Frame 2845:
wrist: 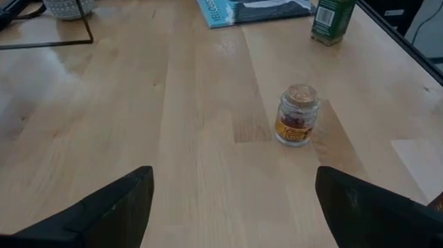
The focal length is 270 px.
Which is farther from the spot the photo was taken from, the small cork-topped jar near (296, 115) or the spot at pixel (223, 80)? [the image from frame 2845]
The spot at pixel (223, 80)
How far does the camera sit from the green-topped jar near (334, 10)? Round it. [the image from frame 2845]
Around 42 cm
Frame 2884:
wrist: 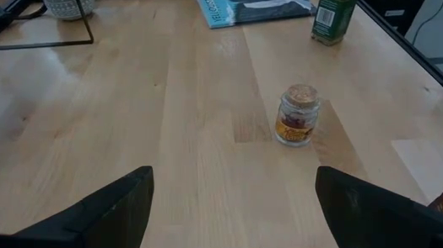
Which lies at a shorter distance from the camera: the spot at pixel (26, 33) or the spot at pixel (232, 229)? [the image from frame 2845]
The spot at pixel (232, 229)
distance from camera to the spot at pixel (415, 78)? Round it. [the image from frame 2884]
Around 39 cm
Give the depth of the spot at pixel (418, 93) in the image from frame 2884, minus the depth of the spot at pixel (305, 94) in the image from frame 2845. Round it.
9 cm
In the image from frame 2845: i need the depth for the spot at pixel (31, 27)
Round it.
Around 52 cm
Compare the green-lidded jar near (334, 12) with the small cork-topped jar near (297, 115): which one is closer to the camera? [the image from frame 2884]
The small cork-topped jar
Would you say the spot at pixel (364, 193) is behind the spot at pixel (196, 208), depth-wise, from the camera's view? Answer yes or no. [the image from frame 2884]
No
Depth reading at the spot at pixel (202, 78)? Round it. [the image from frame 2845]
Around 39 cm
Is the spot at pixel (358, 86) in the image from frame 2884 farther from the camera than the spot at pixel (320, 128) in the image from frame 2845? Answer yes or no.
Yes
